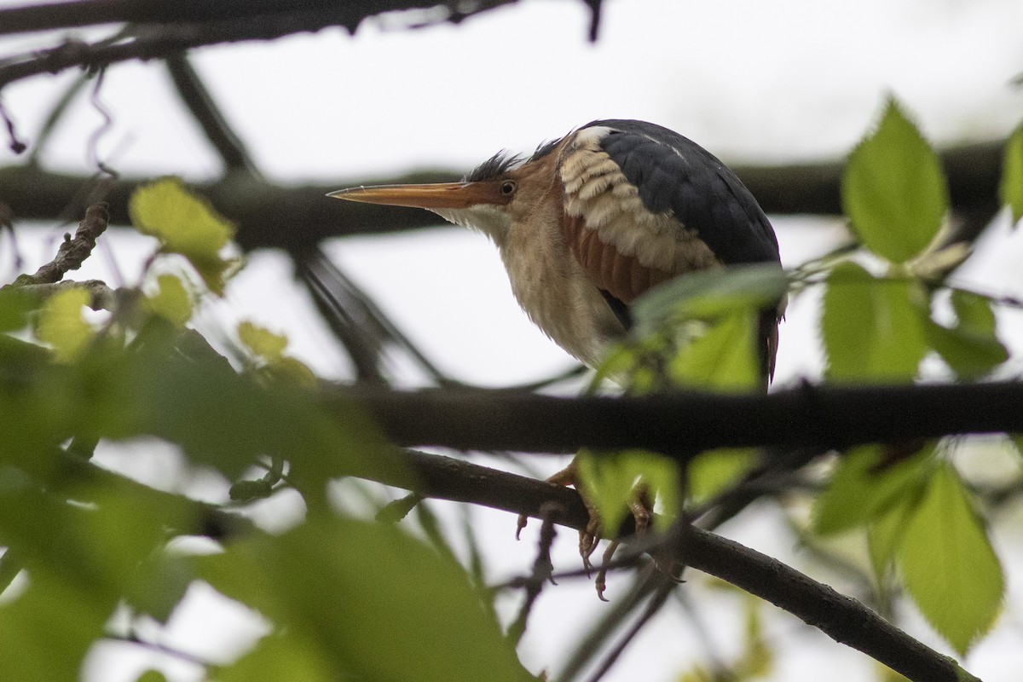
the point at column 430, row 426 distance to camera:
30.0 cm
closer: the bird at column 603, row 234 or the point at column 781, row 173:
The bird at column 603, row 234
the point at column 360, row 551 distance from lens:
26.6 cm
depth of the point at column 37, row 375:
27.8 cm
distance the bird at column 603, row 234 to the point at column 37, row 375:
29.9 cm
